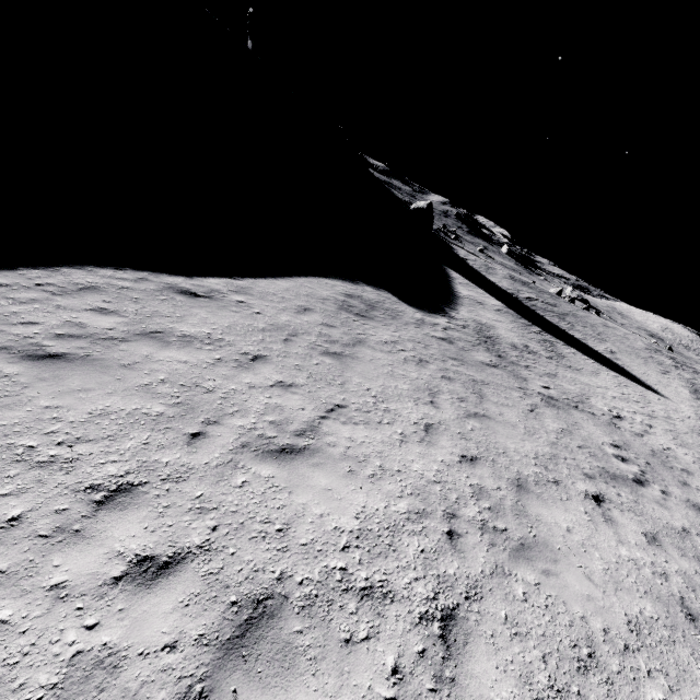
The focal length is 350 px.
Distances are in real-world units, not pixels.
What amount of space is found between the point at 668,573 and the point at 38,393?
11.0 metres

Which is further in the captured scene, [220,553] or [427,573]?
[427,573]

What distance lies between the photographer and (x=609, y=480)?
9.05 metres

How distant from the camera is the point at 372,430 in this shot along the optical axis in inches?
277

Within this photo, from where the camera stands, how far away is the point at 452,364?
1251 centimetres

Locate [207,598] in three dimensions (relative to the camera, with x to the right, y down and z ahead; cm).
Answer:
(-143, 250, 352)

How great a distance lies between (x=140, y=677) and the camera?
2.87 metres

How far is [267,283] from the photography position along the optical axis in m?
12.4

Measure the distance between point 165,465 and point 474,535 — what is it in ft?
15.3

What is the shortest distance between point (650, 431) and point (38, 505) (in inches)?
803

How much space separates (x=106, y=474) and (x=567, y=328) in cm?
3421

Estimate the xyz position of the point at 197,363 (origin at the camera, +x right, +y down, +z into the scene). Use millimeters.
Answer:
(-3038, 272, 6969)

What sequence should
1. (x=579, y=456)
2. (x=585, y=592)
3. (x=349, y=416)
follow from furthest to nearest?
(x=579, y=456) → (x=349, y=416) → (x=585, y=592)

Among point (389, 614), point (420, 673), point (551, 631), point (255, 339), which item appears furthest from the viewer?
point (255, 339)

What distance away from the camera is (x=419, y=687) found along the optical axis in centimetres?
340

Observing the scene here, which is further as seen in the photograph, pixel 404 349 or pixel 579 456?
pixel 404 349

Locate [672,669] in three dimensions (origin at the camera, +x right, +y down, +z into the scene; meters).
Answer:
(4.23, 4.20, 4.59)

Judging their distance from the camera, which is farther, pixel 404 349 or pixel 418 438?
pixel 404 349

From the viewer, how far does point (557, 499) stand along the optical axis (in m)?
7.29

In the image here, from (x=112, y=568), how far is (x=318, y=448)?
10.4 ft

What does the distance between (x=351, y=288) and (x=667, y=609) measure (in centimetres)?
1379

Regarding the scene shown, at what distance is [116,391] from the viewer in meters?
5.63

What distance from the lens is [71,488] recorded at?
4.07 m
